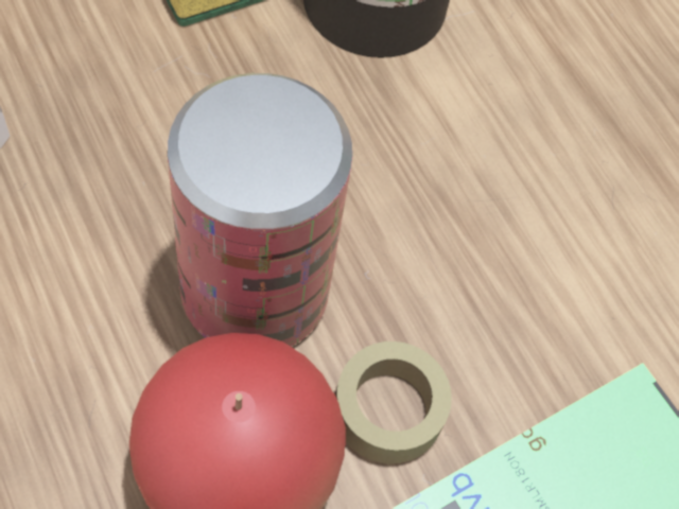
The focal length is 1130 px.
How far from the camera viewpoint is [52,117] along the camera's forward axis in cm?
53.9

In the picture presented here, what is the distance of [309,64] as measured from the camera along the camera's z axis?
1.859ft

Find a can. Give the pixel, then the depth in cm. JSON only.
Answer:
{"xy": [258, 205], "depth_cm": 38.6}

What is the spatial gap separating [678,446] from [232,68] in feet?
0.906

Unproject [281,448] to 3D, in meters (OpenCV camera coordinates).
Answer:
(-0.020, 0.069, 0.399)

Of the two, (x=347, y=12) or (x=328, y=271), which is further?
(x=347, y=12)

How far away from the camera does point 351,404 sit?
46.5 centimetres

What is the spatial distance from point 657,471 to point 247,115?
0.229m

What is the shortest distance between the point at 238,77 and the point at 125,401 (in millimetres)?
153

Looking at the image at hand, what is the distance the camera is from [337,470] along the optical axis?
1.388ft

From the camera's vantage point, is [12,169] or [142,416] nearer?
[142,416]

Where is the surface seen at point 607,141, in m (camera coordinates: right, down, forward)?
(0.133, -0.056, 0.560)

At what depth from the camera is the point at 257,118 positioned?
0.403 meters

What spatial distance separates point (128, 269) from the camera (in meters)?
0.506

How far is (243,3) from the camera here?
22.66 inches

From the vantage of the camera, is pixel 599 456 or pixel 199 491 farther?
pixel 599 456

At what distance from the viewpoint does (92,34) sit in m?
0.564

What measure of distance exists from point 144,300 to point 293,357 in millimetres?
104
